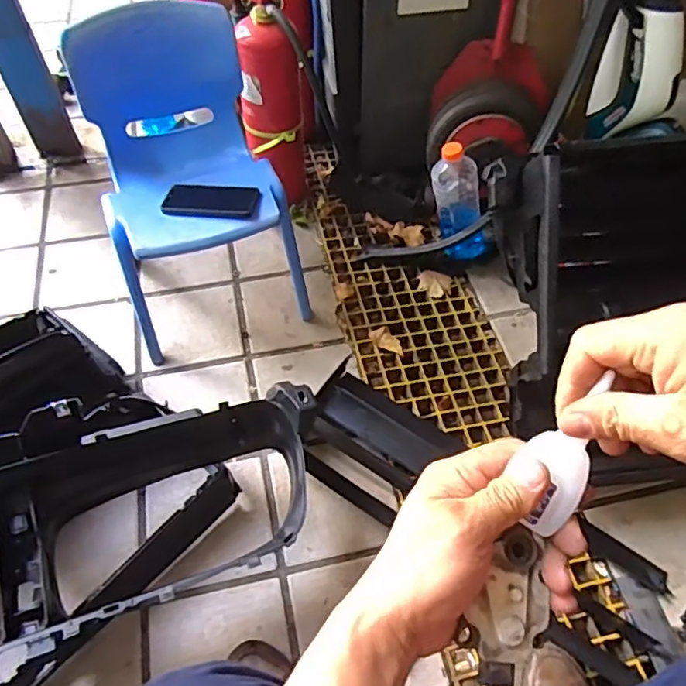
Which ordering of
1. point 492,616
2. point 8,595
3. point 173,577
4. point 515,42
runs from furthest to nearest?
point 515,42 > point 173,577 > point 8,595 > point 492,616

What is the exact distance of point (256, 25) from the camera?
1160 mm

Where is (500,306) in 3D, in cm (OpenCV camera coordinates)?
(34.2, -7.8, 127.8)

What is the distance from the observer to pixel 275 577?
926mm

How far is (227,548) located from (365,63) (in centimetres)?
103.4

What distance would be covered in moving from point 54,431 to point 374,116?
977 millimetres

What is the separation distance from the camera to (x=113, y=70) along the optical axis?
101.3cm

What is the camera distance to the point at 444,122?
1.258m

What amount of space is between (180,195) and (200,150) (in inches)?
5.00

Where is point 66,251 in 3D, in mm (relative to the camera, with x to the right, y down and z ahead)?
(-639, -212, 1358)

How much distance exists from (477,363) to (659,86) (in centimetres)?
64.4

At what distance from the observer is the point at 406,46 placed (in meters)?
1.270

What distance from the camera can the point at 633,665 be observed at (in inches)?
34.00

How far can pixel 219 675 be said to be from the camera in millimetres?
387

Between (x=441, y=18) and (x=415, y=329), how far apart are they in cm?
66.1

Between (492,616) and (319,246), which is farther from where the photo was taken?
(319,246)

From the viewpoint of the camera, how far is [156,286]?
4.293ft

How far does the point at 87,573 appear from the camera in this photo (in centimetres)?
92.8

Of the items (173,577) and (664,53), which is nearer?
(173,577)

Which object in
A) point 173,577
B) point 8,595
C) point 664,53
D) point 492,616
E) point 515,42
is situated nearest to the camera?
point 492,616

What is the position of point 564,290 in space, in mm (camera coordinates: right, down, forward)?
(423, -100, 1120)

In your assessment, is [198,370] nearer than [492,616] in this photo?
No

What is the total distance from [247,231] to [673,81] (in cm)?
87.3
